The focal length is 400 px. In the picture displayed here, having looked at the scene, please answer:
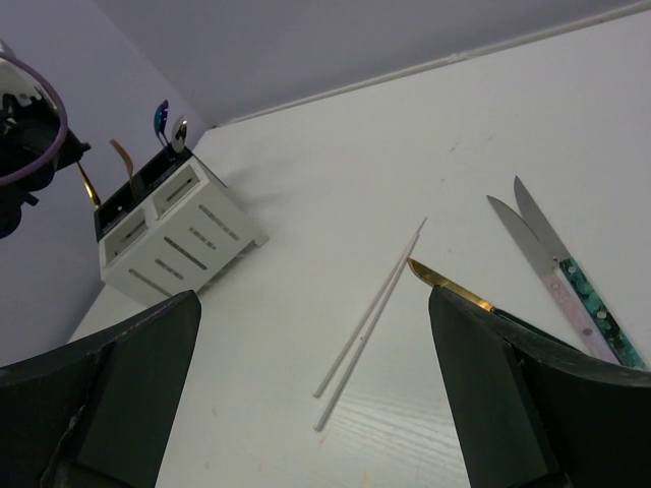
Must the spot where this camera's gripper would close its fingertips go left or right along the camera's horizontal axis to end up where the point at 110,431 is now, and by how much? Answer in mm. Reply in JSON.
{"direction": "left", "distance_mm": 43}

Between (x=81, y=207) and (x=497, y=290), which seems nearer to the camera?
(x=497, y=290)

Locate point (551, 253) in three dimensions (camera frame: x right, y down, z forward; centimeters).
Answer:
(20.2, 0.6, 36.0)

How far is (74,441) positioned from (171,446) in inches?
17.77

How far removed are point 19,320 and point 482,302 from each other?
76.0 centimetres

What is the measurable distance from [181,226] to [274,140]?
0.319 meters

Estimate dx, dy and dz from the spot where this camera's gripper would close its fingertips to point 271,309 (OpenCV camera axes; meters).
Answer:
(-0.066, 0.060, 0.359)

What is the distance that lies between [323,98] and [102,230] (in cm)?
46.4

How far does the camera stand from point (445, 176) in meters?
0.487

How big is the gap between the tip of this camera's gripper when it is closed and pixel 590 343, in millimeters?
261

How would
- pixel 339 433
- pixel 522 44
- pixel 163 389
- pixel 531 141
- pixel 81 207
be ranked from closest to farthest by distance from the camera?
1. pixel 163 389
2. pixel 339 433
3. pixel 531 141
4. pixel 522 44
5. pixel 81 207

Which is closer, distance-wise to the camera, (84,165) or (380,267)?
(380,267)

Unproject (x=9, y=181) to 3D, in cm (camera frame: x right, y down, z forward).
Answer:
(-32.6, -6.7, 40.8)

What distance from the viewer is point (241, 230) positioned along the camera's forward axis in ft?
1.859

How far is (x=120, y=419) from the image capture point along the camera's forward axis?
9.3 cm

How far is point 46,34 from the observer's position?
2.392ft

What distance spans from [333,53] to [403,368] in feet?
1.931

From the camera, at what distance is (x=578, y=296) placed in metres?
0.329

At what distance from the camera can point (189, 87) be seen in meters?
0.929

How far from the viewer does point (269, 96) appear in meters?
0.873

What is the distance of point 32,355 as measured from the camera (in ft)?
2.328

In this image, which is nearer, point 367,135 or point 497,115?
point 497,115

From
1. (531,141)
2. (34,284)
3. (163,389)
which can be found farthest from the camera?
(34,284)

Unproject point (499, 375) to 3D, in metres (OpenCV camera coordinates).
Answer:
(0.038, 0.029, 0.089)

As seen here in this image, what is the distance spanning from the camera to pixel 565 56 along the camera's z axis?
504mm

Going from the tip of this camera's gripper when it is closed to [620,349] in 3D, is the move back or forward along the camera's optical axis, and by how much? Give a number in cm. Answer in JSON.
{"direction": "forward", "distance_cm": 14.0}

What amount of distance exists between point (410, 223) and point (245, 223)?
0.231 metres
